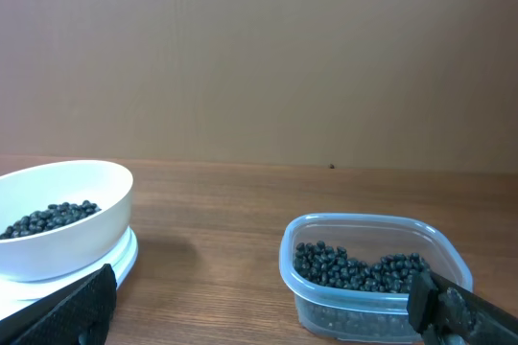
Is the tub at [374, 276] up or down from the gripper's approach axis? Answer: Down
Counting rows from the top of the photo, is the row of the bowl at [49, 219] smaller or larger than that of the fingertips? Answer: Smaller
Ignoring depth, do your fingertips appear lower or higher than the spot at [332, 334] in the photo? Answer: Higher
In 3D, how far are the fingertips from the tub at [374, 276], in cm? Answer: 25.3 centimetres
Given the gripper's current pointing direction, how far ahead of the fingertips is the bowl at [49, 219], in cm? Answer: 21.9 centimetres
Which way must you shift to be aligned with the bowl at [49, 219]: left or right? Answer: Left
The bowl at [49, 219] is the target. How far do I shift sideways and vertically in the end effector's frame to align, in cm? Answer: 24.6 centimetres to the left, 12.2 centimetres down
